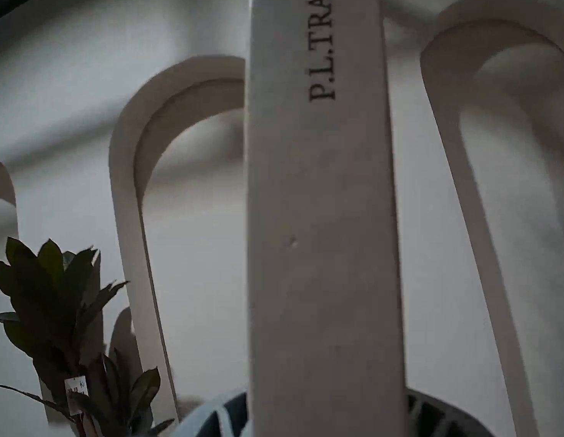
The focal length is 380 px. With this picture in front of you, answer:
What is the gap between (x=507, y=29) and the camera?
162.7 cm

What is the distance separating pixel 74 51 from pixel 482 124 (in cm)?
188.4

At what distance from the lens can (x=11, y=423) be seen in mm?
1639

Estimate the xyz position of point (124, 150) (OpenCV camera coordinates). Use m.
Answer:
(-0.692, -0.303, 1.711)

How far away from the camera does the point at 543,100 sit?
151.9 centimetres

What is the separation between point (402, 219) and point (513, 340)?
2.249ft

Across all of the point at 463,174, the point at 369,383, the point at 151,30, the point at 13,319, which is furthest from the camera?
the point at 151,30

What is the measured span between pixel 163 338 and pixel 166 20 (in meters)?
1.39

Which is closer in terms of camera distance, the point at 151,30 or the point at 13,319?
the point at 13,319

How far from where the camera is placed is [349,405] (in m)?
0.07

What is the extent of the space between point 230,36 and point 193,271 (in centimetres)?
99.9

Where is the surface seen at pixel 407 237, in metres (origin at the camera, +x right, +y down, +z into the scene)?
(0.448, 0.057, 1.311)

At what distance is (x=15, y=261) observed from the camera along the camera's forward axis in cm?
117.6

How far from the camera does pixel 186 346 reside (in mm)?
1569

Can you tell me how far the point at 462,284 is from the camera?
4.046ft

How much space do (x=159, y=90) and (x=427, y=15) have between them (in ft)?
3.88

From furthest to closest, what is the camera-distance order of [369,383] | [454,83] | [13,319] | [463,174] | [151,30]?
[151,30] > [454,83] > [463,174] > [13,319] > [369,383]

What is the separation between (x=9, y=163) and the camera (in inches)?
67.38

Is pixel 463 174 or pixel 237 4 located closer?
pixel 463 174

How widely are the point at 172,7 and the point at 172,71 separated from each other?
1.084 feet

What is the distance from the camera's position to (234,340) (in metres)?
1.53

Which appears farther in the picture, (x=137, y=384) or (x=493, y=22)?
(x=493, y=22)

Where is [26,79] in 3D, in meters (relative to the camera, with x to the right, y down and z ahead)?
(-1.249, -0.692, 1.812)
